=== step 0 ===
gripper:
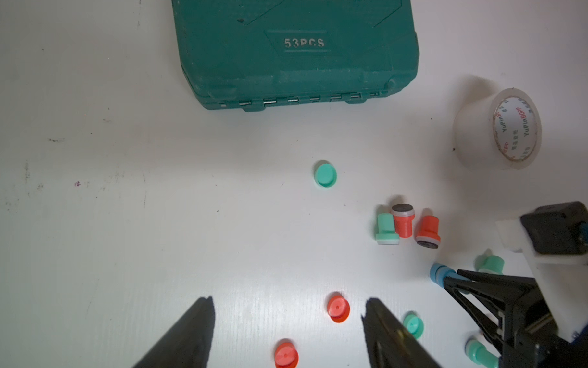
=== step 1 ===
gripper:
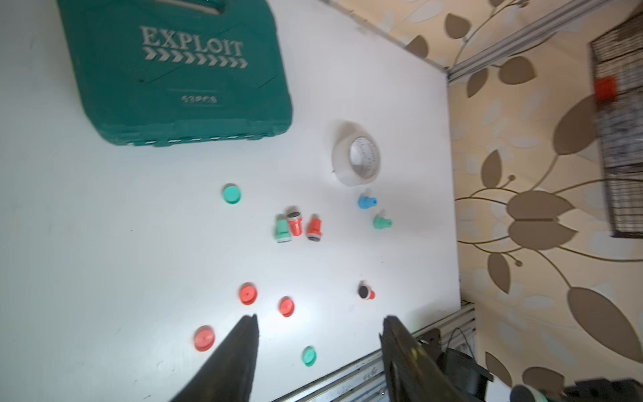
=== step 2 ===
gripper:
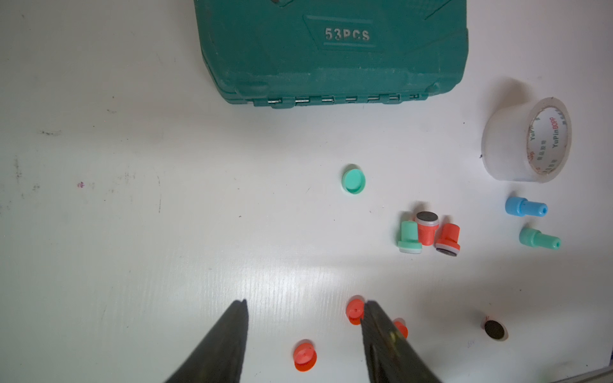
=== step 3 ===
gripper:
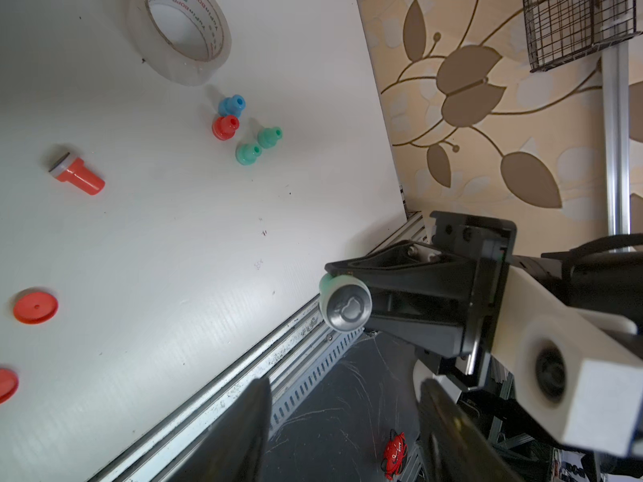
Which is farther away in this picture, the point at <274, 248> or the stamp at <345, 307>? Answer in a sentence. The point at <274, 248> sits farther back.
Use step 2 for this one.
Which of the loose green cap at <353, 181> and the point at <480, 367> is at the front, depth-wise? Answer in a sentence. It's the loose green cap at <353, 181>.
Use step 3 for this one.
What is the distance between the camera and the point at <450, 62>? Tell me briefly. Estimated at 575 mm.
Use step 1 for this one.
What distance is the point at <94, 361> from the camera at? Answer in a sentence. The depth is 257 mm.
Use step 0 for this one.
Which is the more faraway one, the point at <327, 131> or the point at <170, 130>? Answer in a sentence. It's the point at <327, 131>.
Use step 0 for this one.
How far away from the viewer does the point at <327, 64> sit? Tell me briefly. 211 mm, roughly.
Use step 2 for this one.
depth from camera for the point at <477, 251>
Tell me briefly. 312 mm from the camera.
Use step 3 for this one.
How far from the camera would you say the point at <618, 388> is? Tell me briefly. Maybe 77 mm.
